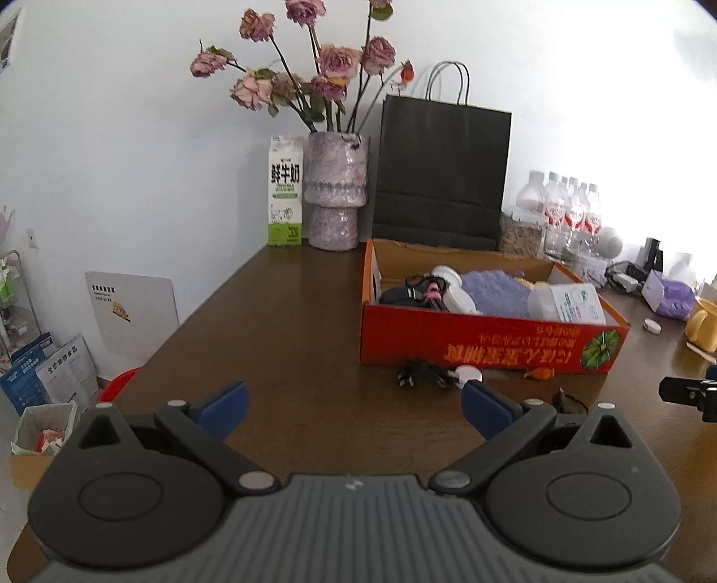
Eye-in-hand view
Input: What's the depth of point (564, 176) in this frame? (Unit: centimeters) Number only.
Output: 64.5
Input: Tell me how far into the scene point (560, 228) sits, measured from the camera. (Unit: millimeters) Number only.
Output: 653
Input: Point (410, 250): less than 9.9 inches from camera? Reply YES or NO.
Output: NO
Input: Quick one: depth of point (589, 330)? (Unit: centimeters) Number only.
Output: 30.6
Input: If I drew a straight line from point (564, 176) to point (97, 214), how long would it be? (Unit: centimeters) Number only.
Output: 134.4
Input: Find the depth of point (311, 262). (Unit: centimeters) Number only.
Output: 61.8
